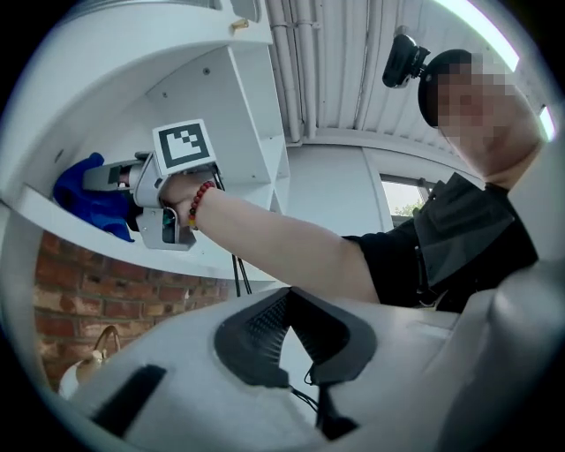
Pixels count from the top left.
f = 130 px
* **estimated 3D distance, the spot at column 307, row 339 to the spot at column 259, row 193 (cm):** 43.0
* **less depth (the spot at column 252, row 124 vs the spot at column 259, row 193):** spot at column 252, row 124
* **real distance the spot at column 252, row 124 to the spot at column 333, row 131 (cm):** 155.4
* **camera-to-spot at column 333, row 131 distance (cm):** 136.2
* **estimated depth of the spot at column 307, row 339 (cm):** 8.4
